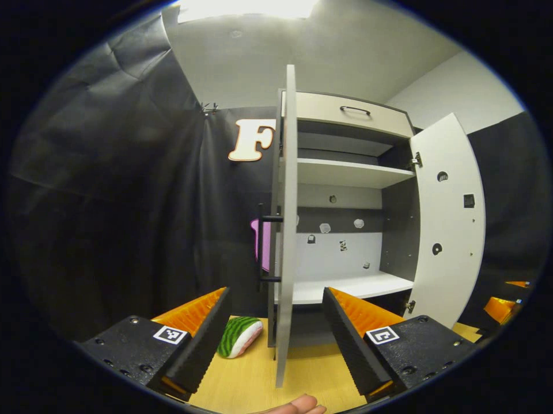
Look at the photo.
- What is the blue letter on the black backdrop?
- It's a whitish letter, not blue.
- What's the distance between the spot at (256, 84) and the watermelon-patterned toy near (233, 337)? No need to be exact. Don't use digits.
- One thousand eight hundred sixty-eight millimetres
- Along the optical axis, what's the offset from the watermelon-patterned toy near (233, 337) to the spot at (194, 127)? No need to be exact. Don't use digits.
- Three hundred fifty-one millimetres
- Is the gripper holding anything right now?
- No, its jaws are open and don't appear to be holding anything.
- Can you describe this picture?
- An open gripper with orange and black fingers faces a pale cabinet with its doors open, beside a black backdrop, with fingertips showing at the bottom edge.
- Find the distance between the spot at (318, 227) and the camera. No need to be exact. Don't use digits.
- Six hundred seventy-four millimetres
